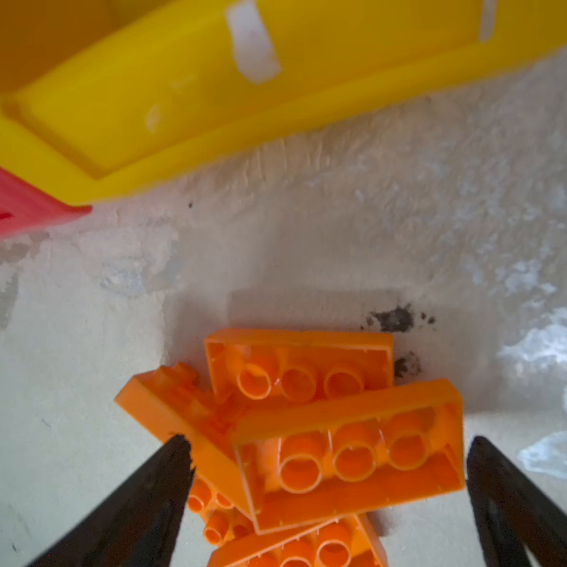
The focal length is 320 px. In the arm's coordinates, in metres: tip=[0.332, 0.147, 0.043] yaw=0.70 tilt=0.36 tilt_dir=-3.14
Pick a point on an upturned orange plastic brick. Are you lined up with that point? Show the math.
Upturned orange plastic brick: at (351, 461)
Going straight down, the gripper lands at: (325, 462)
Gap right in the picture ≈ 0.008 m
Gap up in the picture ≈ 0.000 m
Picture right, in the arm's axes = (cos(yaw), sin(yaw)) = (cos(0.70), sin(0.70)) = (0.765, 0.644)
Picture up, in the arm's axes = (-sin(yaw), cos(yaw)) = (-0.644, 0.765)
Move = gap right * picture right + gap up * picture up = 0.008 * (0.765, 0.644) + 0.000 * (-0.644, 0.765) = (0.006, 0.005) m
New position = tip + move = (0.332, 0.147) + (0.006, 0.005) = (0.338, 0.152) m
Length of the move = sqrt(0.006^2 + 0.005^2) = 0.008 m
Lined up (within 0.02 m)? 0.008 < 0.02, so yes
